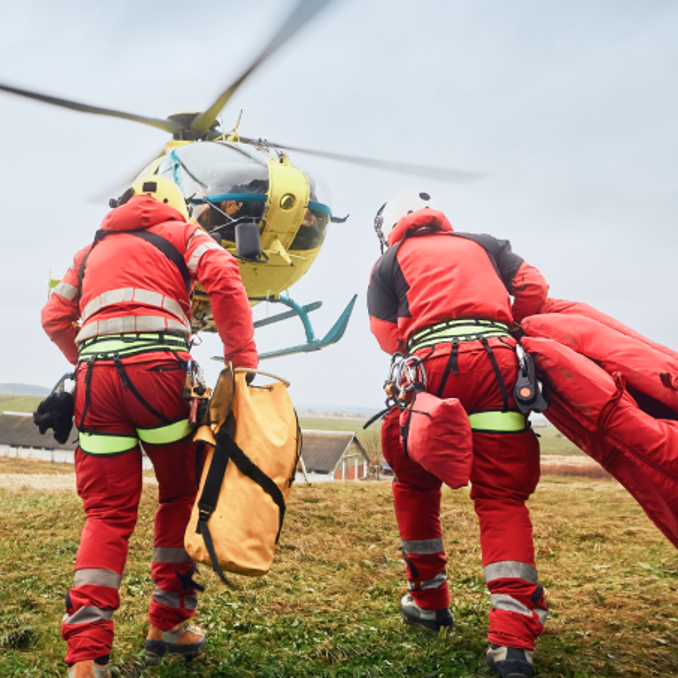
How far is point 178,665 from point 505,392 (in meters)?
2.20

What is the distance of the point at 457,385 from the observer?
3.61m

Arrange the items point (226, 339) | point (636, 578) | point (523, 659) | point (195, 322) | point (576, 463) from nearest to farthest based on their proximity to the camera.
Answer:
point (523, 659) < point (226, 339) < point (636, 578) < point (195, 322) < point (576, 463)

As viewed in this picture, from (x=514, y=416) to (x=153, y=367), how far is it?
1.99 m

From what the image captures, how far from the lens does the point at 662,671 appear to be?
10.7ft

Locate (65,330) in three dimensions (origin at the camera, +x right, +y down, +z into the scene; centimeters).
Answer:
(-192, -7, 449)

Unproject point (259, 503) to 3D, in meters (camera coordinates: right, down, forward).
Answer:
(-0.41, 0.83, 3.42)

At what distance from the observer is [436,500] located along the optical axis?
417 cm

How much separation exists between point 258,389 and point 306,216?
4885mm

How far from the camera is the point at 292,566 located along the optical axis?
541 cm

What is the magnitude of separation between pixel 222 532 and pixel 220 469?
12.4 inches

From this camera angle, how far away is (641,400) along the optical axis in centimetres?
365

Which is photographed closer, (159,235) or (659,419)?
(659,419)

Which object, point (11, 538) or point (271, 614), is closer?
point (271, 614)

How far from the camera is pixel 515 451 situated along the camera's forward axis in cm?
354

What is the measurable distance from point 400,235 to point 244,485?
73.2 inches

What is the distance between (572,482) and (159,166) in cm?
935

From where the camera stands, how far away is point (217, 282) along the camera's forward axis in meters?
3.91

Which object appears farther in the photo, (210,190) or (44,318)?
(210,190)

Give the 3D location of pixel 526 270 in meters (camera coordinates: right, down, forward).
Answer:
(1.20, -0.45, 4.25)

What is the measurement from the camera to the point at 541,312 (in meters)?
4.27

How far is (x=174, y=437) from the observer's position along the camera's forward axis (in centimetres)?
372

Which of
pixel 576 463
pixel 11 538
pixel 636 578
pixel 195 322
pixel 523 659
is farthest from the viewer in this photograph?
pixel 576 463
